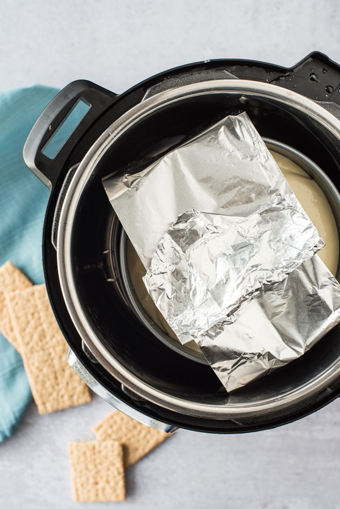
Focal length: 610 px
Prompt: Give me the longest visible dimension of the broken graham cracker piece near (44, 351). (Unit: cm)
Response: roughly 12.4 centimetres

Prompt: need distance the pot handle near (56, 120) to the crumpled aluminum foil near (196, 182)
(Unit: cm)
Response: roughly 11.4 centimetres

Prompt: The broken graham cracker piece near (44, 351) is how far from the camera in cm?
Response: roughly 60.1 centimetres

